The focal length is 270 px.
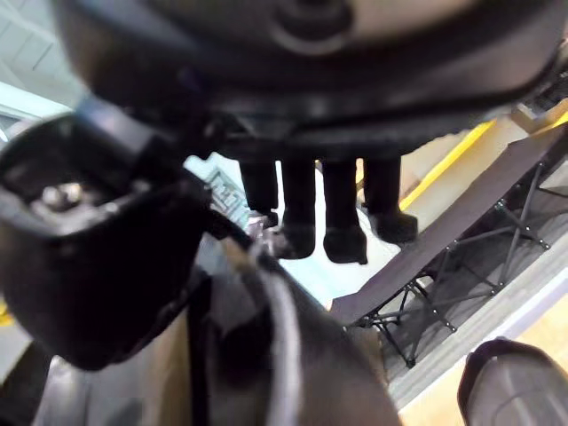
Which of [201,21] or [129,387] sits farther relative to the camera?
[129,387]

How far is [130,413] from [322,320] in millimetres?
56

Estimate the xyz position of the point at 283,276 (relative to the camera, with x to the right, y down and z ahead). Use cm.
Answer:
(-0.2, 1.5, 7.0)

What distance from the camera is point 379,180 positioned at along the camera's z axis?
10.4cm

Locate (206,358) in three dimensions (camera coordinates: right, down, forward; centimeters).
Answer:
(-2.1, 3.5, 6.7)

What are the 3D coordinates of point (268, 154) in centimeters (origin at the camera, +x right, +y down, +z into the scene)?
(-0.6, -1.7, 7.3)

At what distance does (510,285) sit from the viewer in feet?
4.402

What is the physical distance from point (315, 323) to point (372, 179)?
0.204 ft

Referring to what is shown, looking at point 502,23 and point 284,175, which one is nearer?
point 502,23

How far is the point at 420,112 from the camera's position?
54mm

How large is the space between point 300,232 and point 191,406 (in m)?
0.069

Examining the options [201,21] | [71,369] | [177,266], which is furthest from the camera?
[71,369]

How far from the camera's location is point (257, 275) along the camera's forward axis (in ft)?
0.228

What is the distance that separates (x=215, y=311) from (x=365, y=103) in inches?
2.41

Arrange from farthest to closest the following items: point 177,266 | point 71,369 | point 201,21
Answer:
1. point 71,369
2. point 177,266
3. point 201,21

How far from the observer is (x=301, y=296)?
0.068 meters

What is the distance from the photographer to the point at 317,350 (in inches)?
2.43

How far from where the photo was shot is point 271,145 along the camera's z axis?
0.068m

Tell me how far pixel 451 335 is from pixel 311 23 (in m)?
1.719

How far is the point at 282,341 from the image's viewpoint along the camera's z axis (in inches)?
2.41

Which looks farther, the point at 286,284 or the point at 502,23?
the point at 286,284

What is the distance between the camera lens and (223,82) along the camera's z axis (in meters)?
0.048

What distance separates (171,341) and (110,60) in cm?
6.5
